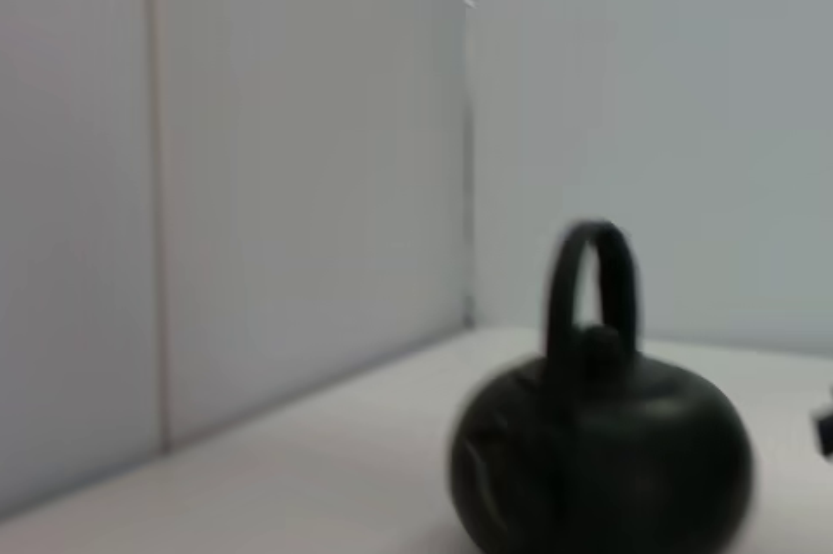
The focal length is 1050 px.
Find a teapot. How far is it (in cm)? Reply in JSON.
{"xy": [600, 456], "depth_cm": 41.8}
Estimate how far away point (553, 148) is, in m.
0.921
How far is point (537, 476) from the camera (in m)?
0.409
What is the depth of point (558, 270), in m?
0.438
